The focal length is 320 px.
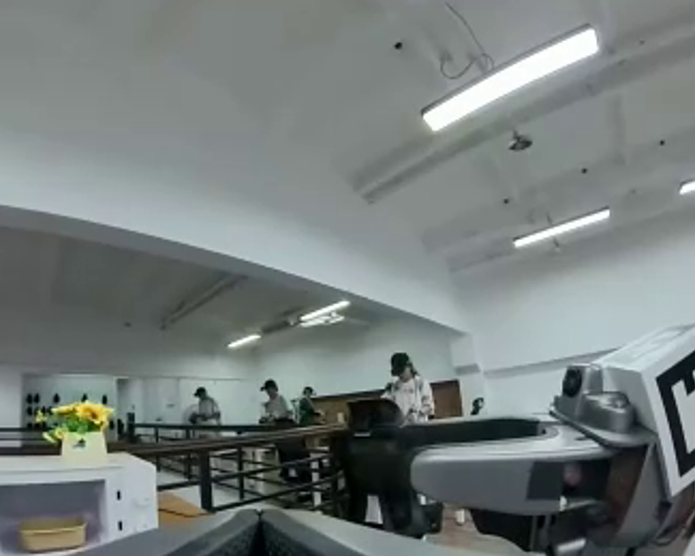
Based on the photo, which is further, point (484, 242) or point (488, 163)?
point (484, 242)

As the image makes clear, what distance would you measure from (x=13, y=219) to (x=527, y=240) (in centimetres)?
448.3

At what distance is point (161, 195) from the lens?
5.347 feet

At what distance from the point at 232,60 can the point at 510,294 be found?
14.351 feet

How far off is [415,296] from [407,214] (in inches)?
39.23

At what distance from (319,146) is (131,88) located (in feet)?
5.485

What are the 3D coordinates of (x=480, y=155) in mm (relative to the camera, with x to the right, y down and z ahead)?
(1329, -1234, 3273)

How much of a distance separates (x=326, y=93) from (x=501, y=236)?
9.516 ft

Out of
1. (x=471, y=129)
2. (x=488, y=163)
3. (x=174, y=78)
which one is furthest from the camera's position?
(x=488, y=163)

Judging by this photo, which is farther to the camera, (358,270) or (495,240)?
(495,240)

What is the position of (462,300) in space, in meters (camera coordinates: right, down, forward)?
(1.760, 0.301, 5.013)

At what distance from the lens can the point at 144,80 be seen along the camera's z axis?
6.050 ft

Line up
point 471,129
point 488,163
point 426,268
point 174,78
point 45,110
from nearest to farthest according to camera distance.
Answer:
point 45,110
point 174,78
point 471,129
point 488,163
point 426,268

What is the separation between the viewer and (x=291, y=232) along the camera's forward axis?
240.3 centimetres

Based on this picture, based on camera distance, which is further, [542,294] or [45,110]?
[542,294]

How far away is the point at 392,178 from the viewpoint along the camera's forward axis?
10.769 feet

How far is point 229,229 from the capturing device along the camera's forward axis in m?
1.928

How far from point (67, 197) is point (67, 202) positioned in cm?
2.8

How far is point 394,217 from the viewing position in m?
4.001

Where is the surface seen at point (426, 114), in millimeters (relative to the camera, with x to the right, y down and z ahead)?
(502, -997, 1994)

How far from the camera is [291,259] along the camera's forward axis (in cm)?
227.6

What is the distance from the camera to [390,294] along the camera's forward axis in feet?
10.627

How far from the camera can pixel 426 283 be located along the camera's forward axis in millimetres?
4089
